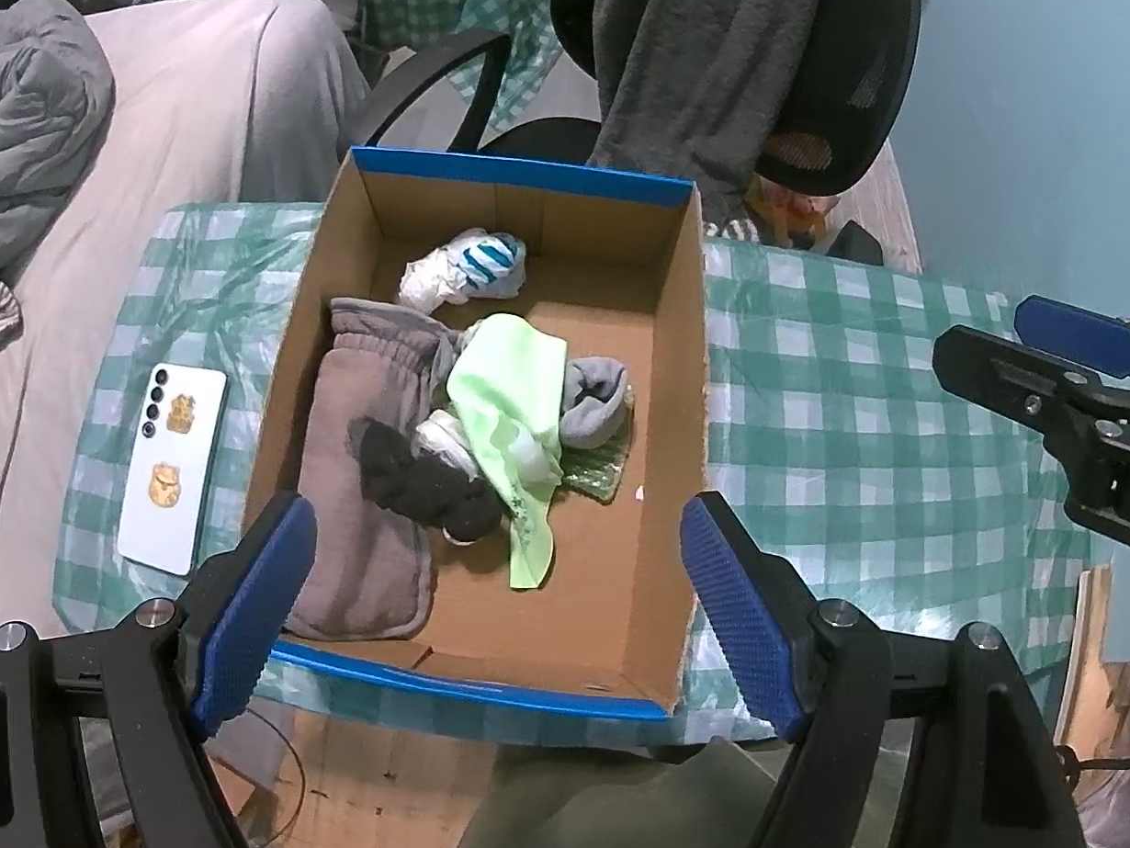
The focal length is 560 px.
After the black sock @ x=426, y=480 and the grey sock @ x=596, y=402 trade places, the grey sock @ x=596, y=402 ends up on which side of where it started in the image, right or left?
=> Left
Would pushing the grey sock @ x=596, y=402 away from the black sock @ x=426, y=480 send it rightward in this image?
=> Yes
